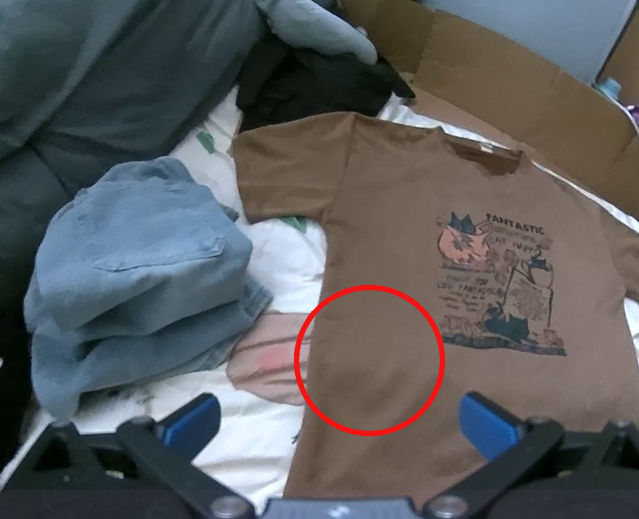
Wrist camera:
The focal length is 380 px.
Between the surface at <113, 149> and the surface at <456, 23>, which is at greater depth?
surface at <456, 23>
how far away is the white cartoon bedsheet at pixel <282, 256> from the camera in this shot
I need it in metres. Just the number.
0.469
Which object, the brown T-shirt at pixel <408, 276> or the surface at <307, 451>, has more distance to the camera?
brown T-shirt at pixel <408, 276>
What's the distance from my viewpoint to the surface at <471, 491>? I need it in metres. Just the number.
0.056
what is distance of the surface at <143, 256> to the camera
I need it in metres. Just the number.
0.307
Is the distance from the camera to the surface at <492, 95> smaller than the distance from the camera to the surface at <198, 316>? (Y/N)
N
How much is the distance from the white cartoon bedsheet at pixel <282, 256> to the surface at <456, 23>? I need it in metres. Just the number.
0.654
